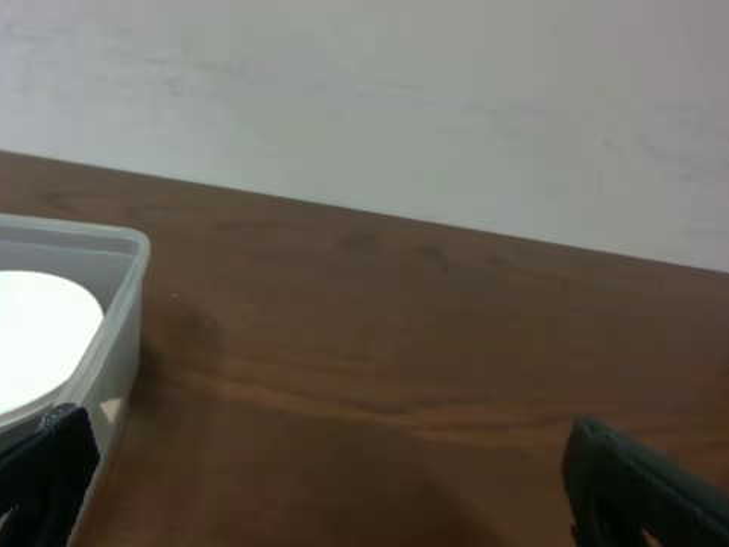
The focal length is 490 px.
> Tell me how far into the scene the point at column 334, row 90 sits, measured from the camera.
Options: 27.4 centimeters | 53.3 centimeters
53.3 centimeters
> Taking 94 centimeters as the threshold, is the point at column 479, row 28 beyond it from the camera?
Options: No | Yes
No
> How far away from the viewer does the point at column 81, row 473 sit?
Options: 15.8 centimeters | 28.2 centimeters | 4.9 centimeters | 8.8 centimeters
8.8 centimeters
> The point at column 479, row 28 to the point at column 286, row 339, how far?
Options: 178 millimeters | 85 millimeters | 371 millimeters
371 millimeters
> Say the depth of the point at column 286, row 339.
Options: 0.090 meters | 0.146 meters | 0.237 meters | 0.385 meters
0.385 meters
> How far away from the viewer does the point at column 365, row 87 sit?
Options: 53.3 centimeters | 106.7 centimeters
53.3 centimeters
